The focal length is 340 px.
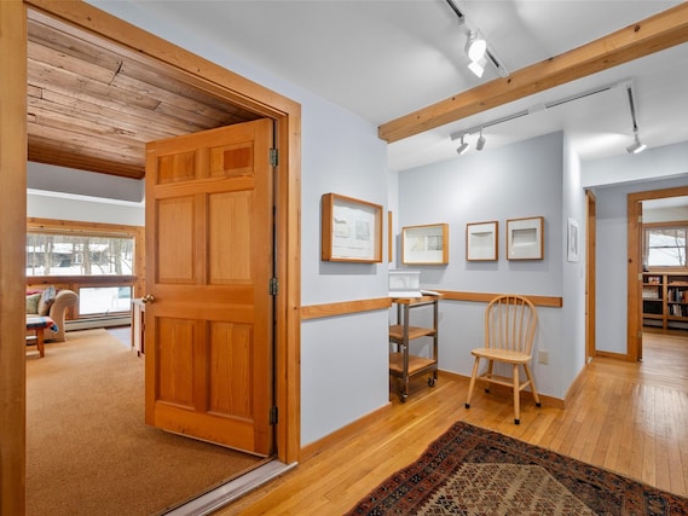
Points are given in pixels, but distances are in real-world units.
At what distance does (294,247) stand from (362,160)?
928 mm

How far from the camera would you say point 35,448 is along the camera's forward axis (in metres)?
2.30

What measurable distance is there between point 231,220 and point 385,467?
1783 millimetres

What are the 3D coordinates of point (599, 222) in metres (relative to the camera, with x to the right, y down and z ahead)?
(3.33, -0.46, 4.43)

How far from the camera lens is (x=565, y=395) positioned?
2894mm

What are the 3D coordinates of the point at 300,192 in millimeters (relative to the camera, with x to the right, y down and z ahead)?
(-268, -404, 2141)

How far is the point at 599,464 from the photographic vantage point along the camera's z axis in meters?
2.03

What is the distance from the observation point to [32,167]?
13.8 feet

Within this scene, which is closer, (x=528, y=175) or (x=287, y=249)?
(x=287, y=249)

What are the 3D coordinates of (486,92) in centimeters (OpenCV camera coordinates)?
(86, -100, 207)

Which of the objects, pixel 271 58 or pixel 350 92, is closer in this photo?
pixel 271 58

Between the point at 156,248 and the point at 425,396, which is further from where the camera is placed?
the point at 425,396

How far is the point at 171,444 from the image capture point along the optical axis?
235 centimetres

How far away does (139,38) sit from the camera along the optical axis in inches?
58.5

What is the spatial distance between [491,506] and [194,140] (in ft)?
9.11

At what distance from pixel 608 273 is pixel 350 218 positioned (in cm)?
392

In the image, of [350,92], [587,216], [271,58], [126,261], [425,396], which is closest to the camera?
[271,58]

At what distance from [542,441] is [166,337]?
2.68 metres

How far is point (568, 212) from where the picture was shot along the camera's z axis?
3.09m

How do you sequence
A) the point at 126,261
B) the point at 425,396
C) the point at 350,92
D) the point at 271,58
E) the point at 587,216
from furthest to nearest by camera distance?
the point at 126,261, the point at 587,216, the point at 425,396, the point at 350,92, the point at 271,58

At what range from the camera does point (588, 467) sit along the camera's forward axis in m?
1.99

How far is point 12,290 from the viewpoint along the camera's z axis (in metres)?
1.17

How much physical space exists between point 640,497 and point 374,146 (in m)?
2.63
